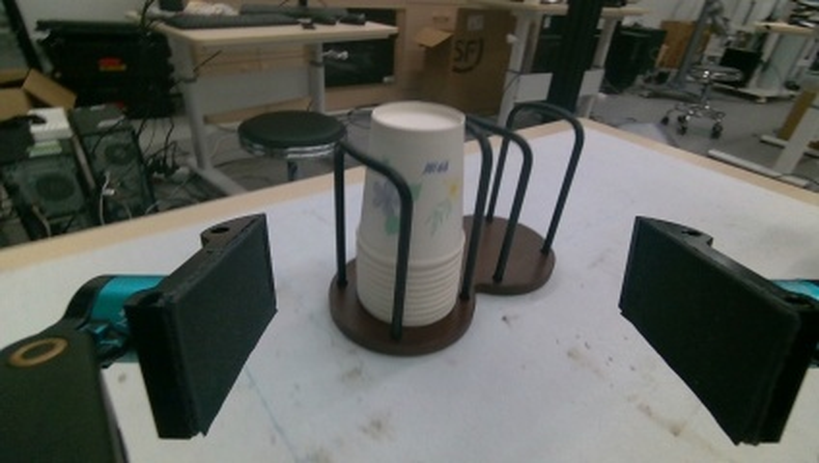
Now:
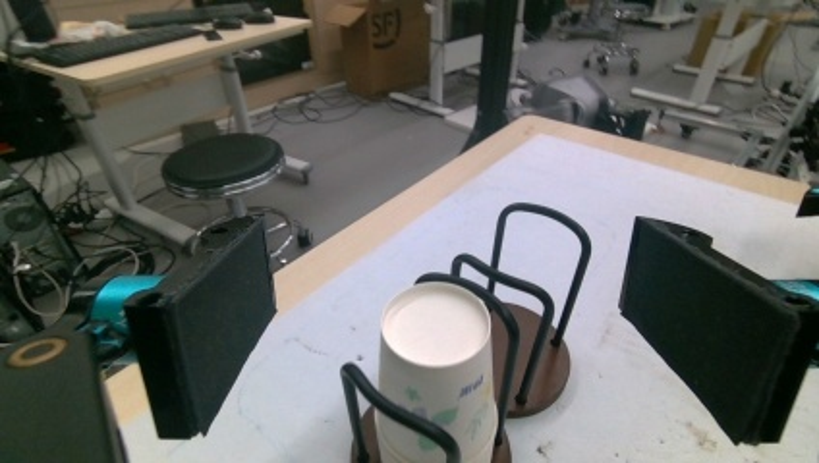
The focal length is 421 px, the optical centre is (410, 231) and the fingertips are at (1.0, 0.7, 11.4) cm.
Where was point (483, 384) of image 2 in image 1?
[447, 174]
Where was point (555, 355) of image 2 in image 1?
[543, 262]
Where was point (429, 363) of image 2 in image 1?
[402, 126]
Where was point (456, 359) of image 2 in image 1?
[426, 127]
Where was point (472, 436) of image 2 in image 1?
[432, 231]
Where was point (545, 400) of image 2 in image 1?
[521, 285]
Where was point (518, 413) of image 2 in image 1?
[492, 288]
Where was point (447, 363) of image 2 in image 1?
[417, 128]
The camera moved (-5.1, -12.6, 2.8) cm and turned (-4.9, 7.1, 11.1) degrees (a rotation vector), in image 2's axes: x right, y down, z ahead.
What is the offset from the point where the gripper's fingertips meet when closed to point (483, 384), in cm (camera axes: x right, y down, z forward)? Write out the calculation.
In image 1: (447, 174)
Lens distortion: small
Without the rotation = (447, 174) rotated by (4.9, -7.1, -11.1) degrees = (380, 136)
Shift in y = 136 - 384 = -248 px
Pixels from centre = 136 - 231 = -95 px
Depth = (focal length * move down - pixels from centre * move ahead) / shift = (421 * (-12.6) - (-95) * 2.8) / (-248) = (-5304.6 - (-266)) / (-248) = -5038.6 / (-248) = 20.3 cm
Right of the camera = (x - centre x) * depth / focal length = (483 - 410) * 20.3 / 421 = 3.5 cm
Down from the camera = (y - centre y) * depth / focal length = (384 - 231) * 20.3 / 421 = 7.4 cm
From the fingertips = (right, down, depth) - fingertips = (3.5, 7.4, 20.3) - (1.0, 0.7, 11.4) = (2.5, 6.7, 8.9) cm
Between the fingers? no
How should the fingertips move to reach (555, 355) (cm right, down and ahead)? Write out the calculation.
In image 1: (543, 262)
Lens distortion: small
Without the rotation = (543, 262) rotated by (4.9, -7.1, -11.1) degrees = (488, 205)
Shift in y = 205 - 355 = -150 px
Pixels from centre = 205 - 231 = -26 px
Depth = (focal length * move down - pixels from centre * move ahead) / shift = (421 * (-12.6) - (-26) * 2.8) / (-150) = (-5304.6 - (-72.8)) / (-150) = -5231.8 / (-150) = 34.9 cm
Right of the camera = (x - centre x) * depth / focal length = (555 - 410) * 34.9 / 421 = 12.0 cm
Down from the camera = (y - centre y) * depth / focal length = (355 - 231) * 34.9 / 421 = 10.3 cm
From the fingertips = (right, down, depth) - fingertips = (12.0, 10.3, 34.9) - (1.0, 0.7, 11.4) = (11.0, 9.6, 23.5) cm
Between the fingers? no
